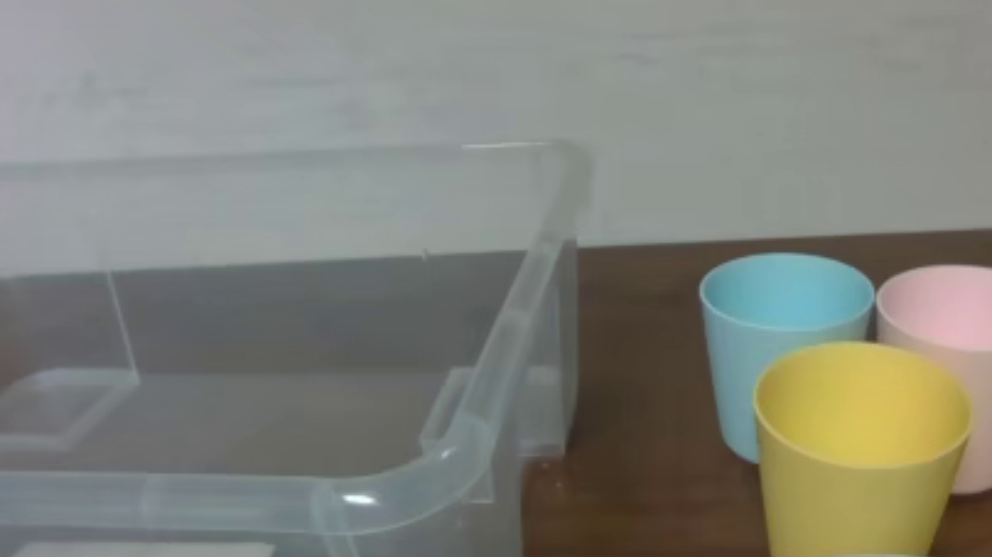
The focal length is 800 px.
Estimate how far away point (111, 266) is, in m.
0.45
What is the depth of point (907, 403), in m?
0.30
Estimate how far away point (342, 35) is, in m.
0.54
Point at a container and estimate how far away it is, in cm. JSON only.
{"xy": [195, 359], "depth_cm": 47.9}
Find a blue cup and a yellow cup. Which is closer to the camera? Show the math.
Blue cup: at (784, 303), depth ≈ 38.3 cm
Yellow cup: at (860, 406), depth ≈ 31.3 cm
Compare the depths: 31.3 < 38.3
Answer: yellow cup
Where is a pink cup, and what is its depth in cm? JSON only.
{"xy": [976, 317], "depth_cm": 35.7}
